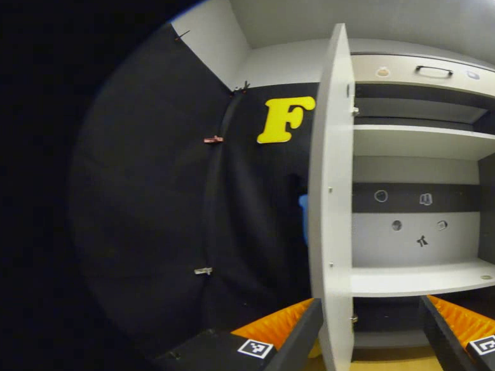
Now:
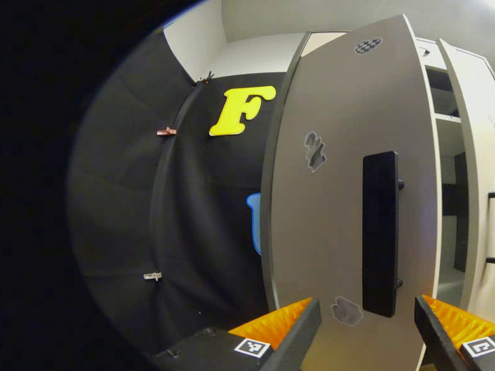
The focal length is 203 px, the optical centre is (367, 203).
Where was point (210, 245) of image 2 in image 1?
[261, 241]
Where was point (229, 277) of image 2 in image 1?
[279, 269]
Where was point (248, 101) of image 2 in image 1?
[290, 111]
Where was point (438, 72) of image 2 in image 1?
[462, 94]
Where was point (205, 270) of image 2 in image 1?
[255, 263]
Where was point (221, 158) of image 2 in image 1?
[271, 164]
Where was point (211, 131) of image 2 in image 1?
[259, 139]
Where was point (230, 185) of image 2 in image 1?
[281, 188]
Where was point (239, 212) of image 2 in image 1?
[289, 212]
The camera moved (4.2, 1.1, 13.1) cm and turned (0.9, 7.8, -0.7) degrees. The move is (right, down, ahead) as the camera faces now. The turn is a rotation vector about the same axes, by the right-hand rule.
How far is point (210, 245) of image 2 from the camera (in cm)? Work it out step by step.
In image 1: (261, 241)
Lens distortion: too large to triangulate
Depth by eye ≈ 63.3 cm
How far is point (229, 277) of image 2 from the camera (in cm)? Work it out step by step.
In image 1: (279, 269)
Lens distortion: too large to triangulate
Depth by eye ≈ 65.1 cm
